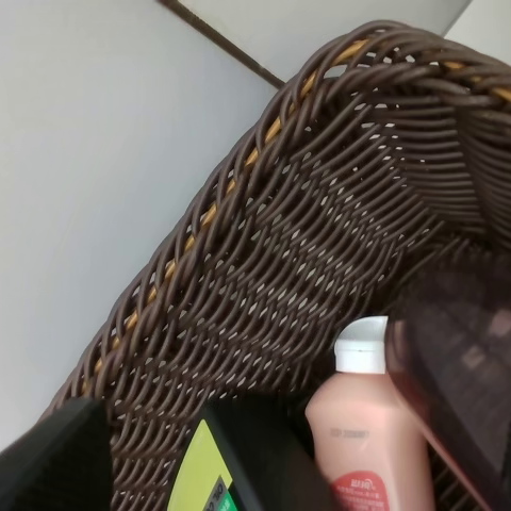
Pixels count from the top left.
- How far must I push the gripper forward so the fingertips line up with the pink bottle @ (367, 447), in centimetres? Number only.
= 7.7
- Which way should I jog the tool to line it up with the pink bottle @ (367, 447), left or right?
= right
